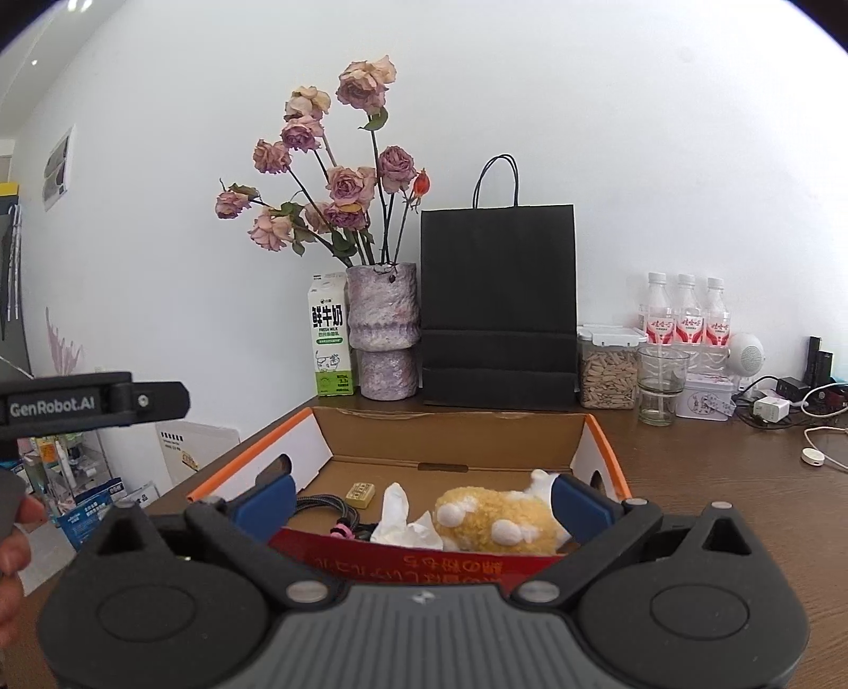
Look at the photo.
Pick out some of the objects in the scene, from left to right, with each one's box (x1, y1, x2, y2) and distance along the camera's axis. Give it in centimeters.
open cardboard box: [189, 408, 630, 590]; 48.0 cm
pink dried rose: [215, 190, 251, 219]; 59.2 cm
pink dried rose: [248, 207, 294, 251]; 56.0 cm
pink dried rose: [253, 139, 292, 174]; 54.6 cm
pink dried rose: [281, 116, 324, 151]; 46.2 cm
pink dried rose: [284, 86, 331, 121]; 49.2 cm
milk carton: [308, 272, 356, 396]; 73.6 cm
pink dried rose: [326, 166, 376, 210]; 51.7 cm
pink dried rose: [336, 55, 396, 116]; 38.2 cm
small yellow box: [345, 482, 375, 509]; 38.5 cm
stone flower vase: [347, 263, 420, 401]; 65.6 cm
pink dried rose: [378, 146, 417, 194]; 51.9 cm
black paper bag: [420, 155, 577, 409]; 61.1 cm
yellow plush toy: [434, 470, 570, 555]; 27.7 cm
clear plastic food container: [577, 324, 647, 409]; 57.9 cm
clear glass cup: [637, 344, 690, 426]; 51.8 cm
clear plastic bottle: [639, 272, 675, 344]; 58.9 cm
clear plastic bottle: [674, 274, 704, 344]; 57.1 cm
clear plastic bottle: [705, 278, 730, 347]; 55.7 cm

